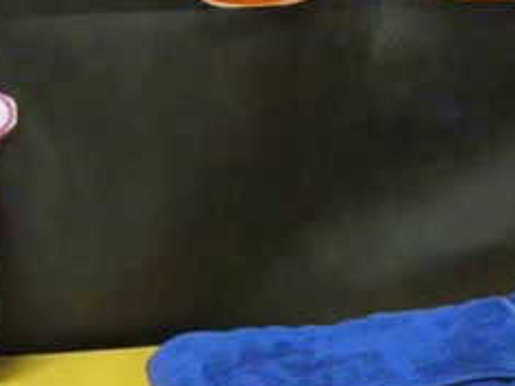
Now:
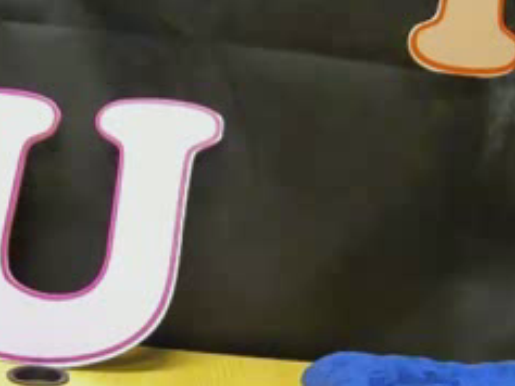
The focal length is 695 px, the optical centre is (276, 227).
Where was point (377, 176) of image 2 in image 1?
[189, 134]
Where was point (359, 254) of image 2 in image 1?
[189, 222]
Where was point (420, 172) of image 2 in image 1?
[236, 122]
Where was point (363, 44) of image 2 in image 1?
out of view
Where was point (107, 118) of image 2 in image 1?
out of view
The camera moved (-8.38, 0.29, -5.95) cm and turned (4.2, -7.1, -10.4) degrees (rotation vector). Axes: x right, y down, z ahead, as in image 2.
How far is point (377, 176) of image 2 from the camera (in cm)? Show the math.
Match in image 1: (189, 134)
Lens distortion: too large to triangulate
Depth by eye ≈ 65.5 cm
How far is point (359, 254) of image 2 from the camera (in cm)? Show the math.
Match in image 1: (189, 222)
Lens distortion: small
Corrected for the turn = (189, 222) rotated by (-4.2, 7.1, 10.4) degrees = (273, 265)
Shift in x = 273 - 359 = -86 px
Pixels from centre = 273 - 276 = -3 px
Depth = (focal length · move right - pixels from centre · move ahead) / shift = (695 · (-8.38) - (-3) · (-5.95)) / (-86) = (-5824.1 - 17.85) / (-86) = -5841.95 / (-86) = 67.9 cm
